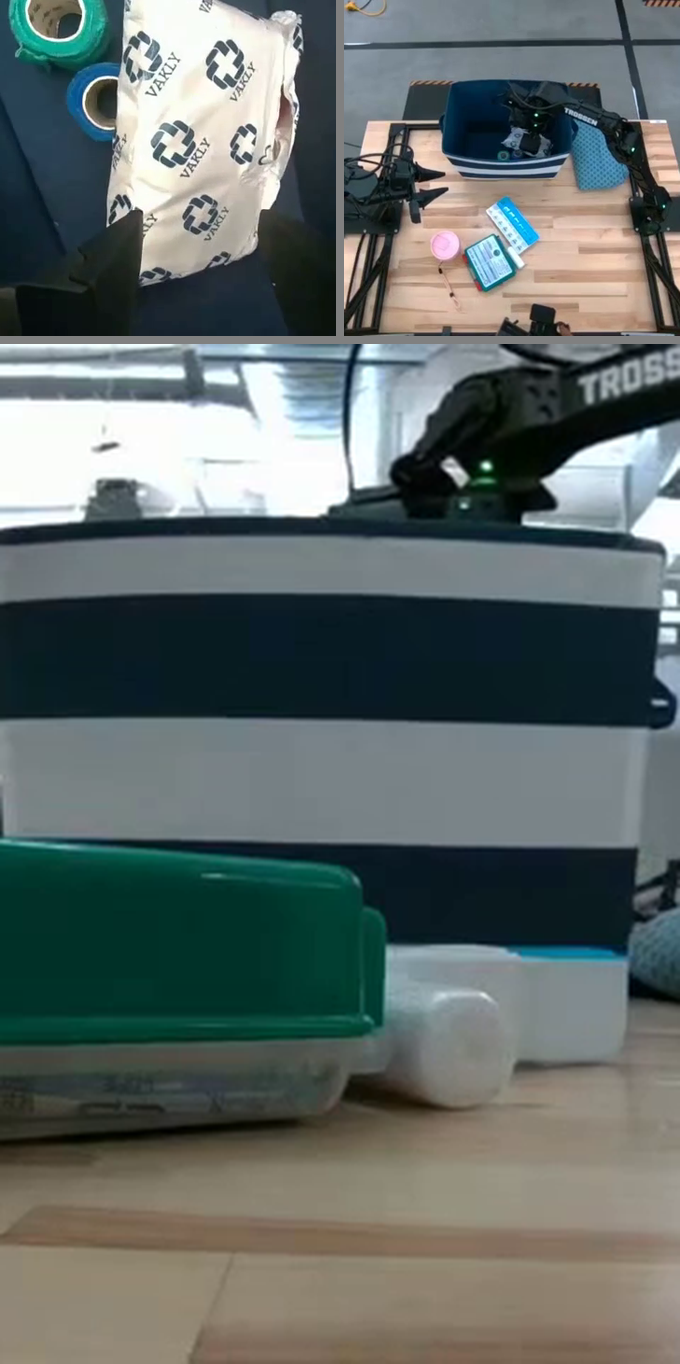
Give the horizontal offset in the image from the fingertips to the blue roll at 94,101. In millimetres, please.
About 54 millimetres left.
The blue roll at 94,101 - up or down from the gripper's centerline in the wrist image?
Up.
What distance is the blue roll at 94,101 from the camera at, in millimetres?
About 173 millimetres.
